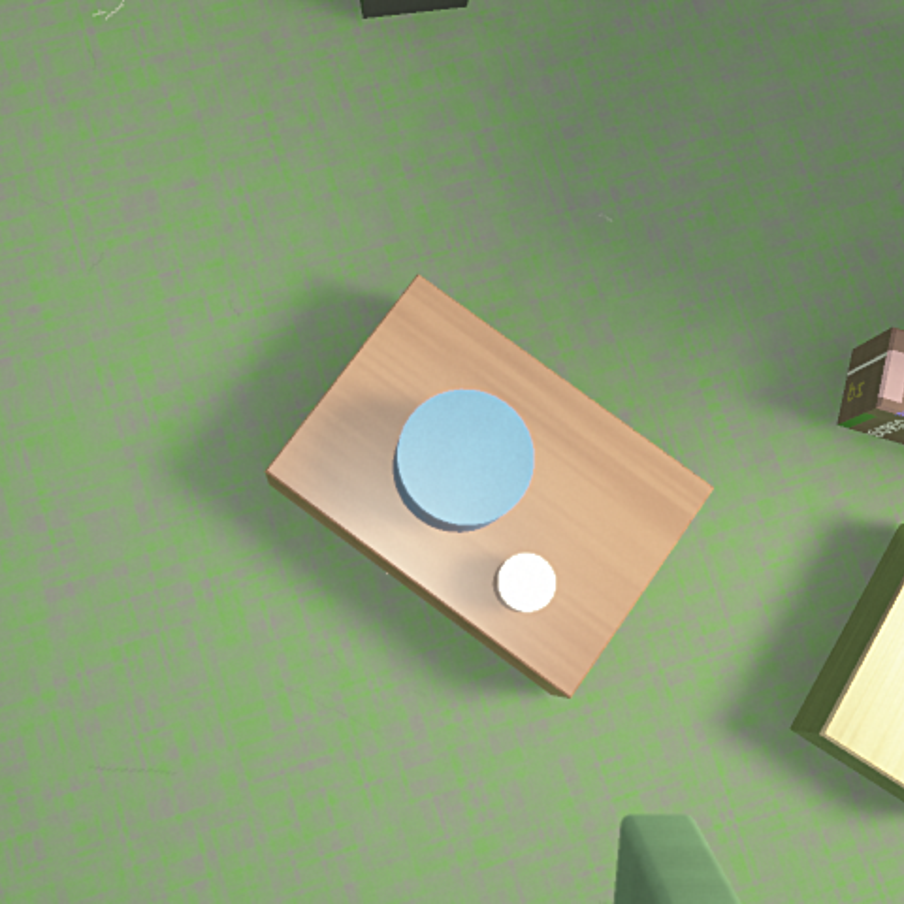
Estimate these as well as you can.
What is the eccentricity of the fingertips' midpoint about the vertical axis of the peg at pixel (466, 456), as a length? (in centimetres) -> 8.3 centimetres
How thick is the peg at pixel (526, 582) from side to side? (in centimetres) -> 1.3 centimetres
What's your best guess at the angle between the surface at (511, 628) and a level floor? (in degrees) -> 0 deg
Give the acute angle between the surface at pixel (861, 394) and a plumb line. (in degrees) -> 0 deg
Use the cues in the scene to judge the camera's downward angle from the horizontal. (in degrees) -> 78 deg
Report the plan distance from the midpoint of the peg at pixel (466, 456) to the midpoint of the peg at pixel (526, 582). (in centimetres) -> 3.1 centimetres
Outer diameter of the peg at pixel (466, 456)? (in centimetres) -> 3.1 centimetres
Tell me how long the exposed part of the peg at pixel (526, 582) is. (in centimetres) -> 0.9 centimetres
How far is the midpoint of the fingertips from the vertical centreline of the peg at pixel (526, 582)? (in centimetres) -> 7.1 centimetres
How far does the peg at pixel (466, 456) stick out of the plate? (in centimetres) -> 1.6 centimetres
